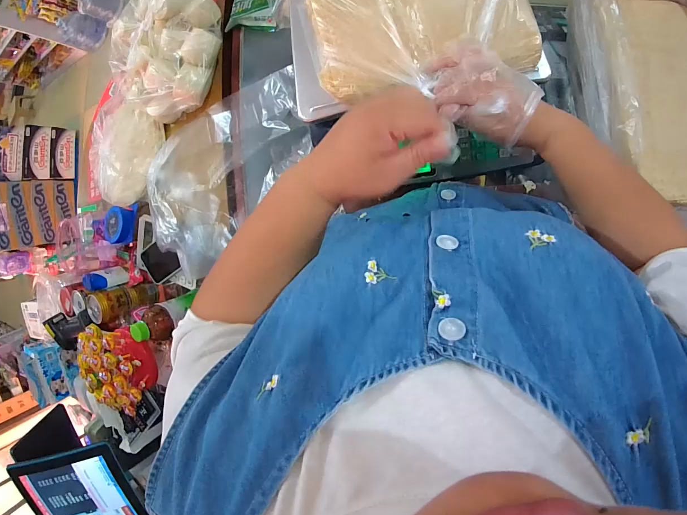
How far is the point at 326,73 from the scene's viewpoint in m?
0.379

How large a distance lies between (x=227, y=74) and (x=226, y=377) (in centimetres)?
57.6

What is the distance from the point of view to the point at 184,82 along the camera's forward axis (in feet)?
1.642

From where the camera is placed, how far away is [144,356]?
50.5 cm

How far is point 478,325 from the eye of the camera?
0.664 ft

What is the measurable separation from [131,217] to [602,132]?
2.810 ft

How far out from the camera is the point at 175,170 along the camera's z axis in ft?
2.022

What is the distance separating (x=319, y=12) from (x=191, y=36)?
0.285 metres

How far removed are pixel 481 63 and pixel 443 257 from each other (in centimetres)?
20.5

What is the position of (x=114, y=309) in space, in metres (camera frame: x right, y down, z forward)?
(-0.458, 0.113, 0.572)

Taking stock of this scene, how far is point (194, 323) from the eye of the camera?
318 mm

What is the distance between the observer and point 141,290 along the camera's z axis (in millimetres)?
659

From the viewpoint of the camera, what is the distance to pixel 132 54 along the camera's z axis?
464 mm

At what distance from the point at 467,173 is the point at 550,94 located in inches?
10.16

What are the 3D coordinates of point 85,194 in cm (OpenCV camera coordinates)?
(-73.1, -15.4, 75.5)

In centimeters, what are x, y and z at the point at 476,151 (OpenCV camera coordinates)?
(18.6, -14.7, 44.0)

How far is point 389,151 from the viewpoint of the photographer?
9.83 inches
